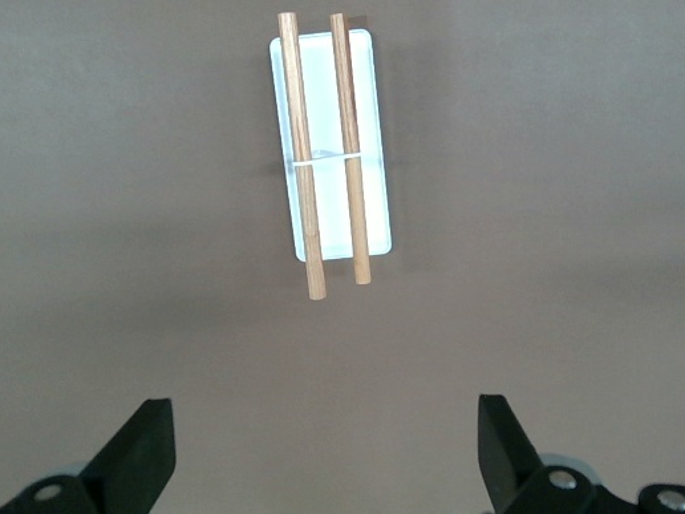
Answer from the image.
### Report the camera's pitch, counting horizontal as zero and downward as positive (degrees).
76

